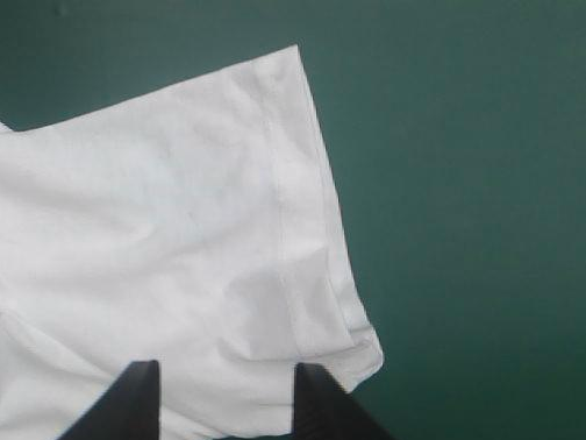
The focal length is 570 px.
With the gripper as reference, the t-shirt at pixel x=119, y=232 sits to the left.
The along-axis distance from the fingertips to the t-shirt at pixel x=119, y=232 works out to 0.15 meters.
